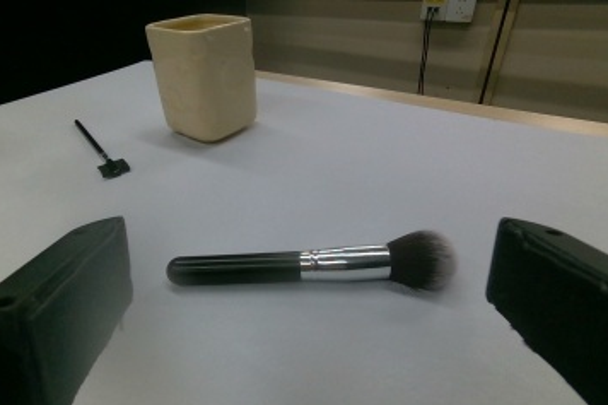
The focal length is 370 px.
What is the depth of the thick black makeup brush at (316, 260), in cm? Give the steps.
Physical span ≈ 15.8 cm
Edge pixels: (171, 260), (453, 260)
Span in pixels = 453 − 171 = 282 px
Depth = focal length × physical span ÷ span in pixels = 370 × 15.8 ÷ 282 = 20.7 cm
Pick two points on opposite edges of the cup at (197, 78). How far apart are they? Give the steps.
Physical span ≈ 9.5 cm
Edge pixels: (158, 84), (253, 71)
Span in pixels = √((253 − 158)² + (84 − 71)²) = 96 px
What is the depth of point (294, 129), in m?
0.40
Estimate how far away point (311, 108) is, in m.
0.45
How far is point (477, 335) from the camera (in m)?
0.18
